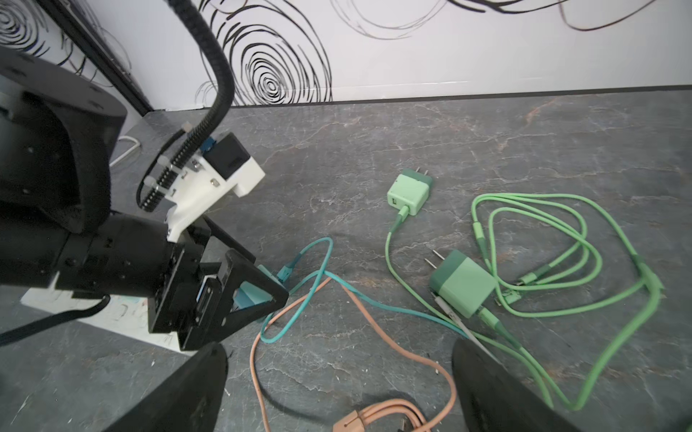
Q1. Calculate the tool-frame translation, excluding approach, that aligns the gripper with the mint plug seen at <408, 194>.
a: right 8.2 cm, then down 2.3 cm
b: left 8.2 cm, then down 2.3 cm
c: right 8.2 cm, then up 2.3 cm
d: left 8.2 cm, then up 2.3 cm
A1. a

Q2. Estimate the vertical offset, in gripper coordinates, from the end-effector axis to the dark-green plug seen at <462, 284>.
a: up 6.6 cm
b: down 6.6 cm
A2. b

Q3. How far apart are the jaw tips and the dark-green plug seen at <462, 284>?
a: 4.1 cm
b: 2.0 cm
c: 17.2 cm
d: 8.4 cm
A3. c

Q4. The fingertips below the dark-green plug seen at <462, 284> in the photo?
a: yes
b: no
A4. a

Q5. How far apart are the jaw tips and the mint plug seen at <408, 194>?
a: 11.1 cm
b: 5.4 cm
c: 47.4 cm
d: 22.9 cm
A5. d

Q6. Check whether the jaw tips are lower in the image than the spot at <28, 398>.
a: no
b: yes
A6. a

